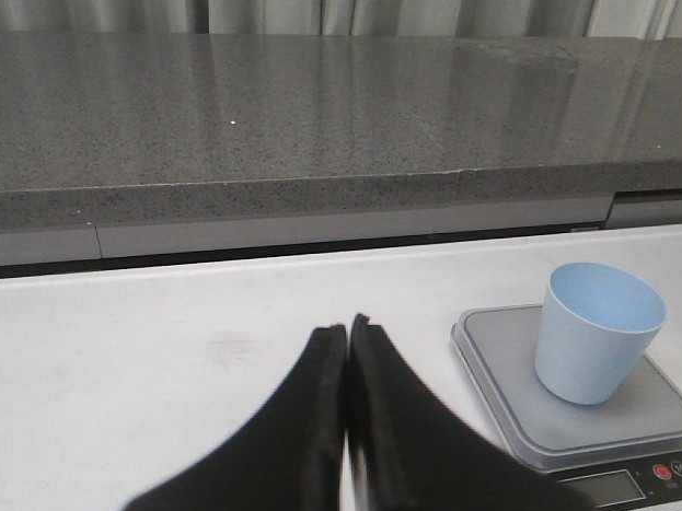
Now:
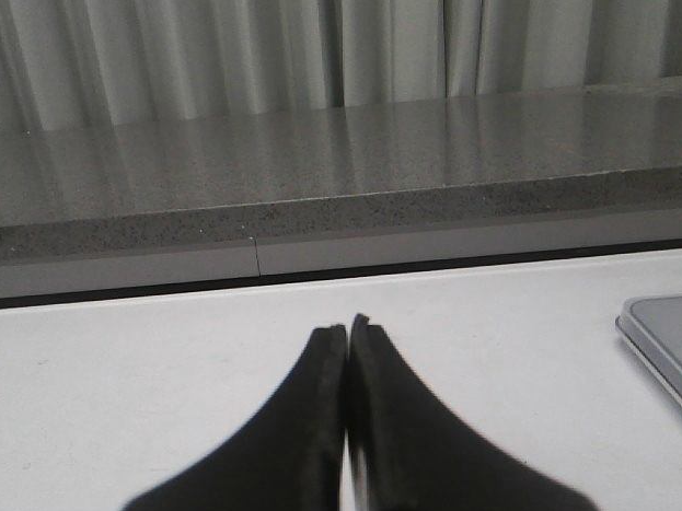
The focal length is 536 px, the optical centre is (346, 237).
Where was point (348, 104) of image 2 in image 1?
[214, 29]
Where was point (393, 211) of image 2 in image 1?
[252, 200]
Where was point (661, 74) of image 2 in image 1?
[526, 31]
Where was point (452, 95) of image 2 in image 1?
[327, 33]
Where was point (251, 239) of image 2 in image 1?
[89, 223]
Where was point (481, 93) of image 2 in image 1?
[356, 34]
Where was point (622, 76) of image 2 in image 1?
[491, 29]
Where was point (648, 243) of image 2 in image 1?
[490, 231]
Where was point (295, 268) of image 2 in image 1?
[143, 252]
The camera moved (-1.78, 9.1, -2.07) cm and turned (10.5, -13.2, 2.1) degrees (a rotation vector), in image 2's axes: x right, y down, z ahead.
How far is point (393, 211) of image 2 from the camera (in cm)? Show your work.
Match in image 1: (252, 200)
Lens distortion: small
With the camera's turn undone = (252, 200) rotated by (-10.5, 13.2, -2.1) degrees = (377, 300)
Parallax in y = 300 - 211 = 89 px
Pixels from centre = 300 - 237 = 63 px
Depth = (focal length × move down - pixels from centre × move ahead) / parallax = (536 × 9.1 - 63 × (-2.07)) / 89 = (4877.6 - (-130.41)) / 89 = 5008.01 / 89 = 56.3 cm
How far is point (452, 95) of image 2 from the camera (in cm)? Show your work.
Match in image 1: (327, 33)
Lens distortion: small
With the camera's turn undone = (327, 33) rotated by (-10.5, 13.2, -2.1) degrees = (444, 136)
Parallax in y = 136 - 95 = 41 px
Pixels from centre = 136 - 237 = -101 px
Depth = (focal length × move down - pixels from centre × move ahead) / parallax = (536 × 9.1 - (-101) × (-2.07)) / 41 = (4877.6 - 209.07) / 41 = 4668.53 / 41 = 113.9 cm
